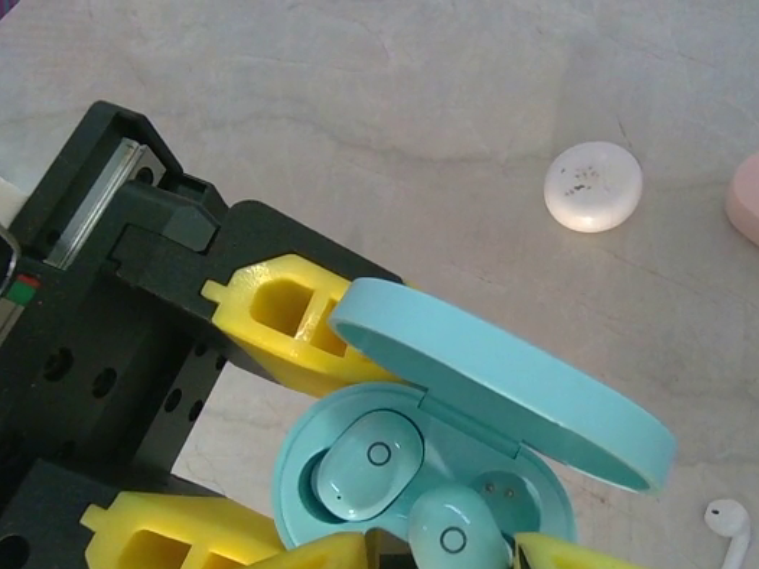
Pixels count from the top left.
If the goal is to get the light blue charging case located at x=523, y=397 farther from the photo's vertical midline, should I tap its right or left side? left
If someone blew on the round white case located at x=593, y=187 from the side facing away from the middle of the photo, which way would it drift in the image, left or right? left
